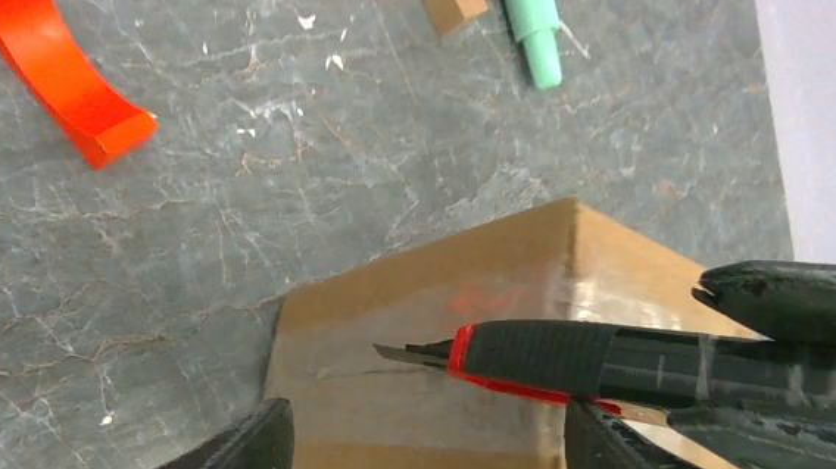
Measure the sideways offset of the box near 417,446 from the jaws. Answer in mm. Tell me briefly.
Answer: 3 mm left to line up with the box near 417,446.
